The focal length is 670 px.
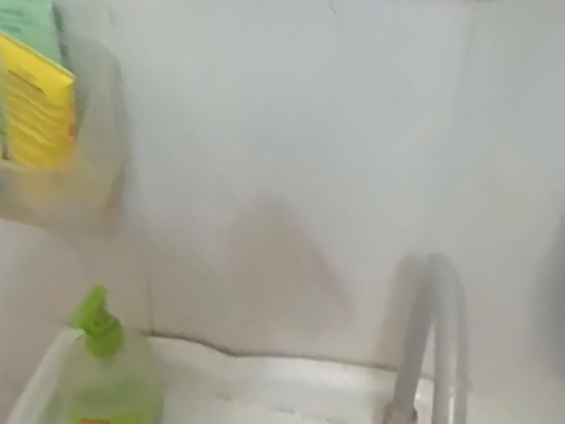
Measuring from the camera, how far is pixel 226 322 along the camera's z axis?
2.173 feet

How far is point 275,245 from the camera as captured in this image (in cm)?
61.1

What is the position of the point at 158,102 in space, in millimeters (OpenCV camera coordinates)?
(-95, -86, 516)

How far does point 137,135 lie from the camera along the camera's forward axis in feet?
1.75

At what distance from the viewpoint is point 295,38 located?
46.4cm

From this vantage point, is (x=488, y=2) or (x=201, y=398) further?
(x=201, y=398)

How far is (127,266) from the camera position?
0.62 metres

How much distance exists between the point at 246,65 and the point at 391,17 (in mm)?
121

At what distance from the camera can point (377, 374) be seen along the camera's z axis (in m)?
0.63

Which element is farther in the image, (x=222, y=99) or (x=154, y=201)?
(x=154, y=201)

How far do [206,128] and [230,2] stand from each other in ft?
0.40

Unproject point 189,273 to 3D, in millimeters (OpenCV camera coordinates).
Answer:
(-86, 56, 637)

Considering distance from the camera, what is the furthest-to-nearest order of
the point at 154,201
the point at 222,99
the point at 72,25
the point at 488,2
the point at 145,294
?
1. the point at 145,294
2. the point at 154,201
3. the point at 222,99
4. the point at 72,25
5. the point at 488,2

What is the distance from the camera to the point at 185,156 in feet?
1.81

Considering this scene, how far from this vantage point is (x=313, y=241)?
0.60 m

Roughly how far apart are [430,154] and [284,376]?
27.9 cm

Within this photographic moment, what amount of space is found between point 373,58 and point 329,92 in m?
0.05

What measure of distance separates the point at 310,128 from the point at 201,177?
0.340ft

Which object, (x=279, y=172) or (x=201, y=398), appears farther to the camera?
(x=201, y=398)

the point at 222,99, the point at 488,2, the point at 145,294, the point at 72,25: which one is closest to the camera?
the point at 488,2

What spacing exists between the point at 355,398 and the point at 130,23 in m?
0.39

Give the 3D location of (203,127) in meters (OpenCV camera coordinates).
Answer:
(-0.062, -0.069, 0.536)

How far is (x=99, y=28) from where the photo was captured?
0.47 meters
